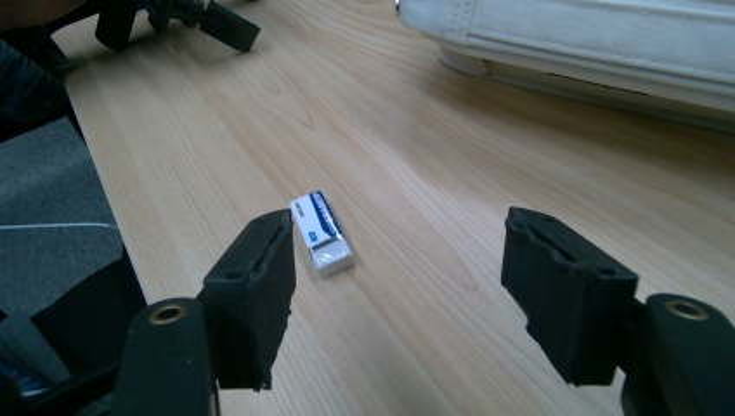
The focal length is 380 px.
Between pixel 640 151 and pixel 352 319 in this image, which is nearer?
pixel 352 319

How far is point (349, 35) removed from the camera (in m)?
0.30

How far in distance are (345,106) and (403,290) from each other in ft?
0.44

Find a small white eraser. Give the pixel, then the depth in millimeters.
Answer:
(321, 233), 175 millimeters

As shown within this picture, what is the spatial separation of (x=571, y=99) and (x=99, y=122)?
1.049 ft

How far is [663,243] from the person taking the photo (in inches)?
6.45

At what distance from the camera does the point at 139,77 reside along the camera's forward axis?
30.2cm

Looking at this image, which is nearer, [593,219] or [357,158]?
[593,219]

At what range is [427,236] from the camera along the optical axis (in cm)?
18.0

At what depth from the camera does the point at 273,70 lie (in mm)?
284

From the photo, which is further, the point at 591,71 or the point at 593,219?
the point at 593,219

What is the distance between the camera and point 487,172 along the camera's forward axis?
0.653ft

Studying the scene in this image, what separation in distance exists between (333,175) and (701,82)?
0.528 ft

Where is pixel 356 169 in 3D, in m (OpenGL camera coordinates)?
(-0.006, 0.022, -0.212)

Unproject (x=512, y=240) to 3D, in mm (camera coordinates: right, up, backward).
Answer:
(36, -8, -93)

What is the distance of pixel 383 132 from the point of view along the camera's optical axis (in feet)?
0.74

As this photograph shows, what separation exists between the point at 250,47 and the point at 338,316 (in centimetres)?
24.0

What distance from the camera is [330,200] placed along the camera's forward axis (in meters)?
0.20
